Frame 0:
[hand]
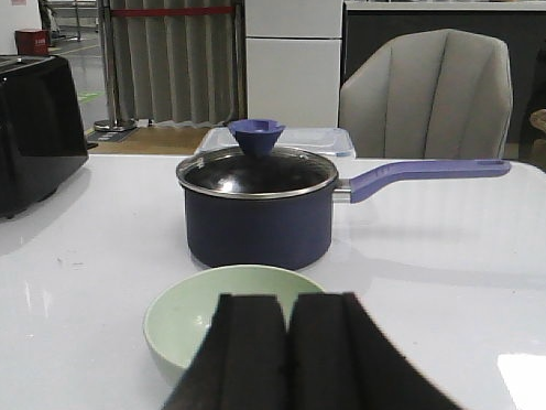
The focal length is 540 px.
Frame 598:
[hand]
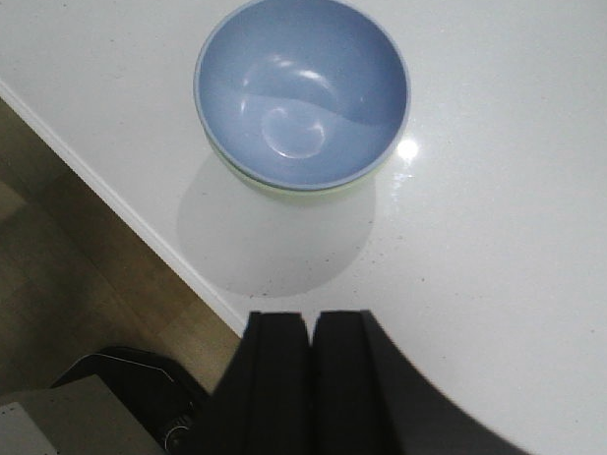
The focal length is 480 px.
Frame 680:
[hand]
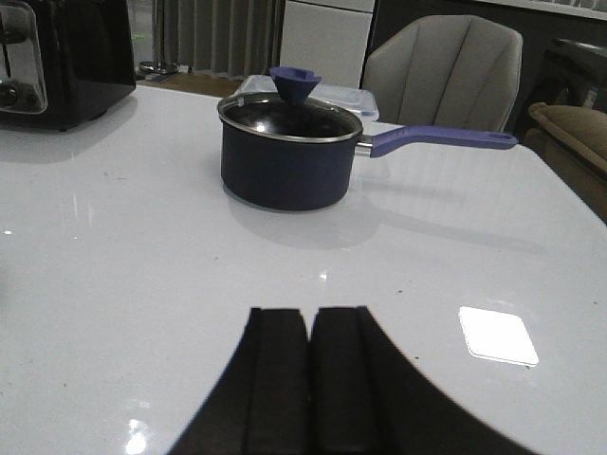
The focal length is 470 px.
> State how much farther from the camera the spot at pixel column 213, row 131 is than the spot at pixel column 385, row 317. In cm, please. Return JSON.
{"answer_cm": 36.5}
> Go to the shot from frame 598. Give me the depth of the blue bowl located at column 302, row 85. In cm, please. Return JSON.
{"answer_cm": 36.5}
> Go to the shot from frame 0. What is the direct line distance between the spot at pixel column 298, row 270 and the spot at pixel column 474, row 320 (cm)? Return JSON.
{"answer_cm": 18.3}
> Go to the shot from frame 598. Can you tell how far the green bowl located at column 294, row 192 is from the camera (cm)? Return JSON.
{"answer_cm": 30.5}
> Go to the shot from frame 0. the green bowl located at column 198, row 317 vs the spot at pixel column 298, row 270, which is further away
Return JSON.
{"answer": "spot at pixel column 298, row 270"}
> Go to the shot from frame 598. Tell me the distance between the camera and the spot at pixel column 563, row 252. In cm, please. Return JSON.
{"answer_cm": 35.0}
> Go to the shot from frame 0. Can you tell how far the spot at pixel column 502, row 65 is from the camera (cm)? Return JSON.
{"answer_cm": 158.8}
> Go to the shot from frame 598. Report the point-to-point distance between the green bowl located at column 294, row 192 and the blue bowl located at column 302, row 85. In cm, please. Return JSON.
{"answer_cm": 10.5}
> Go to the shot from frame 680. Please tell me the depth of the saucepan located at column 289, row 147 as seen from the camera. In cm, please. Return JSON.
{"answer_cm": 51.4}
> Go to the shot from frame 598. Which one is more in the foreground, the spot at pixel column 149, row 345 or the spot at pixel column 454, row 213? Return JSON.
{"answer": "spot at pixel column 454, row 213"}
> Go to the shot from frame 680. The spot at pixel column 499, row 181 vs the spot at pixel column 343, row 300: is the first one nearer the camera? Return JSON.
{"answer": false}
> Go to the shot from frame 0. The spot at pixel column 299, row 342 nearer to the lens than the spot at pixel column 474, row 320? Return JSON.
{"answer": true}
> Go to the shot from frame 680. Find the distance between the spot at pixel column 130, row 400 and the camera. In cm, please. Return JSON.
{"answer_cm": 30.2}
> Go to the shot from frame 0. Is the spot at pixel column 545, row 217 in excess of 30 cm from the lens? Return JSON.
{"answer": true}
